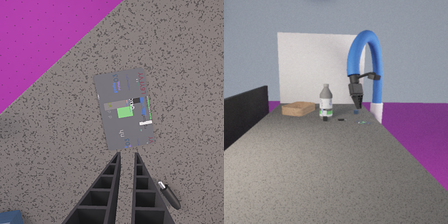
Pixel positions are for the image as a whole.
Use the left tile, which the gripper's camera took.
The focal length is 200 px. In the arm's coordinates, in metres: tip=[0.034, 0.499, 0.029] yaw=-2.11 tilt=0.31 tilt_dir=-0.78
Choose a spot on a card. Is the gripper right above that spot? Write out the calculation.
Card: at (125, 108)
Where the gripper would land: (126, 135)
Offset right in the picture ≈ -0.002 m
Offset up in the picture ≈ 0.031 m
Picture right, in the arm's axes = (cos(yaw), sin(yaw)) = (cos(-2.11), sin(-2.11)) = (-0.513, -0.858)
Picture up, in the arm's axes = (-sin(yaw), cos(yaw)) = (0.858, -0.513)
Move = offset right × picture right + offset up × picture up = -0.002 × (-0.513, -0.858) + 0.031 × (0.858, -0.513) = (0.028, -0.014) m
Goal = tip + move = (0.034, 0.499) + (0.028, -0.014) = (0.062, 0.485) m
Distance to move = √(0.028² + (-0.014)²) = 0.031 m
Lined up (within 0.02 m)? 0.031 ≥ 0.02, so no
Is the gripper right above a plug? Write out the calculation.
Plug: at (169, 195)
Where the gripper would land: (126, 135)
Offset right in the picture ≈ 0.050 m
Offset up in the picture ≈ -0.069 m
Picture right, in the arm's axes = (cos(yaw), sin(yaw)) = (cos(-2.11), sin(-2.11)) = (-0.513, -0.858)
Picture up, in the arm's axes = (-sin(yaw), cos(yaw)) = (0.858, -0.513)
Move = offset right × picture right + offset up × picture up = 0.050 × (-0.513, -0.858) + (-0.069) × (0.858, -0.513) = (-0.085, -0.008) m
Goal = tip + move = (0.034, 0.499) + (-0.085, -0.008) = (-0.051, 0.491) m
Distance to move = √((-0.085)² + (-0.008)²) = 0.085 m
Lined up (within 0.02 m)? 0.085 ≥ 0.02, so no
